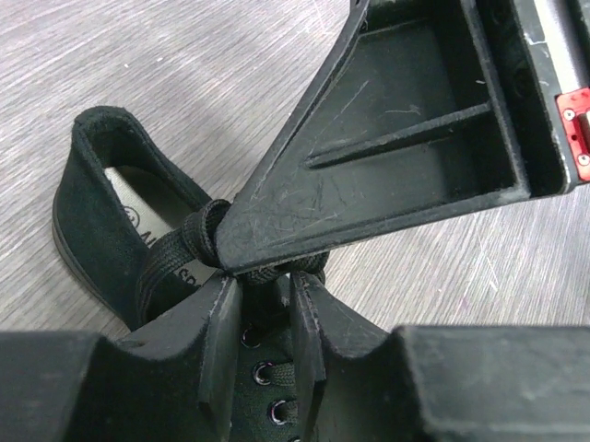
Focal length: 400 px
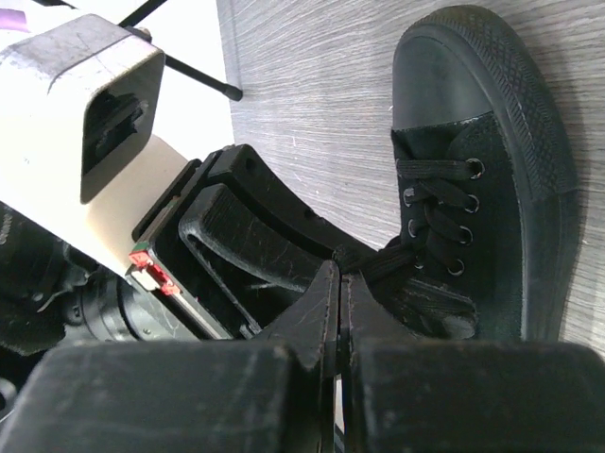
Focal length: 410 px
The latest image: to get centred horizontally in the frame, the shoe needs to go left.
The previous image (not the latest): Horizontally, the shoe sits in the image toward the left.
